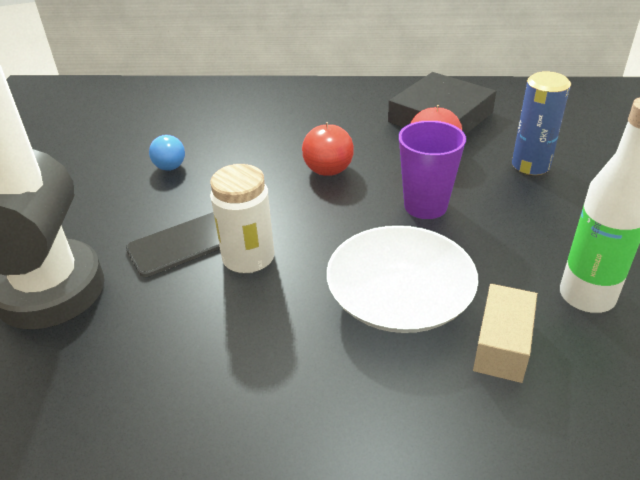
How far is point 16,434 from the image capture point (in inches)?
22.77

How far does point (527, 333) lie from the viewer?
59.5 centimetres

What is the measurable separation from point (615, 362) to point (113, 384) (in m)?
0.499

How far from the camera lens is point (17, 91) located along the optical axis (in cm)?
113.0

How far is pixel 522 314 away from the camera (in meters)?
0.614

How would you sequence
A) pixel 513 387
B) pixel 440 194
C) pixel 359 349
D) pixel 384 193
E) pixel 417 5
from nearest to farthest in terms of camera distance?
1. pixel 513 387
2. pixel 359 349
3. pixel 440 194
4. pixel 384 193
5. pixel 417 5

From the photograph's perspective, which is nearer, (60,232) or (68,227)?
(60,232)

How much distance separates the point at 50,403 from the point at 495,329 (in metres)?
0.437

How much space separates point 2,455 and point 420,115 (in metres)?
0.651

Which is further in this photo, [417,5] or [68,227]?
[417,5]

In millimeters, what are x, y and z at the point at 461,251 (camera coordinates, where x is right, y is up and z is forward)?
(159, -13, 697)

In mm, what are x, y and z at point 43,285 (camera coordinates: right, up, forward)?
(-298, -49, 672)

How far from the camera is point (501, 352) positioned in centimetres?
58.5

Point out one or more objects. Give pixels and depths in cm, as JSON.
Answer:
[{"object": "can", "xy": [540, 122], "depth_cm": 81.3}]

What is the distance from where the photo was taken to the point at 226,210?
67.2cm

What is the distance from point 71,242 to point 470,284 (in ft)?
1.519

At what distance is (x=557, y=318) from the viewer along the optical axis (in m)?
0.665

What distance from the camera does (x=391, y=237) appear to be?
2.415 feet
